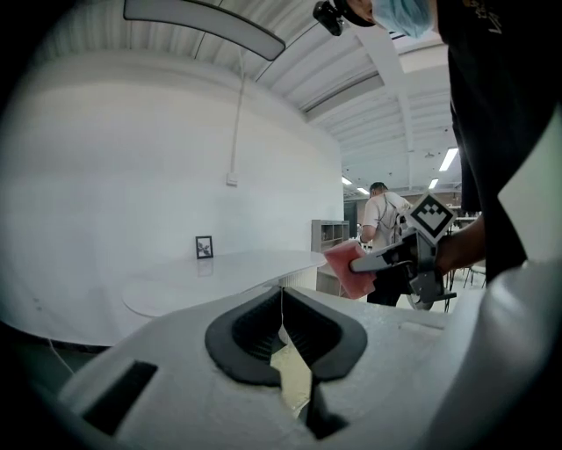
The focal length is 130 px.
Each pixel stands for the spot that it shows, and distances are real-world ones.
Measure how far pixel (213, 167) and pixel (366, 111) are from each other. About 2.232 metres.
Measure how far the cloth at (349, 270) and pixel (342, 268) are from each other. About 0.012 metres.
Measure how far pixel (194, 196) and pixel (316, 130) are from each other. About 2.022 metres.
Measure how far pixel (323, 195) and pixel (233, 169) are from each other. About 1.315 metres.
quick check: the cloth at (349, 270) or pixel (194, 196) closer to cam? The cloth at (349, 270).
